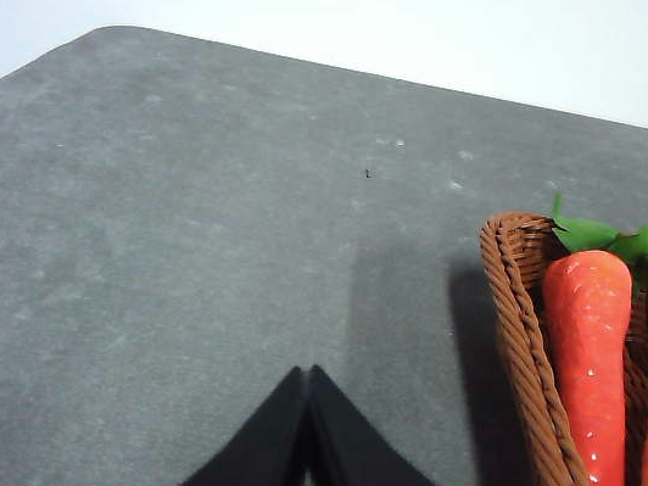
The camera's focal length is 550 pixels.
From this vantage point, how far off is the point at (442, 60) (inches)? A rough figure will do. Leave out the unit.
28
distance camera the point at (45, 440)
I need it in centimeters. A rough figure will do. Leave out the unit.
23
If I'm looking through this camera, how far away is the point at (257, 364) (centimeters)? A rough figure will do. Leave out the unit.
28
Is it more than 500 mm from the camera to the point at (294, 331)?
nope
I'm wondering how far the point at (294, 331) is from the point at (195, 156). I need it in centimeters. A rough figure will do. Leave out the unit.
21
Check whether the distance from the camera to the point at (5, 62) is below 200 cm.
yep
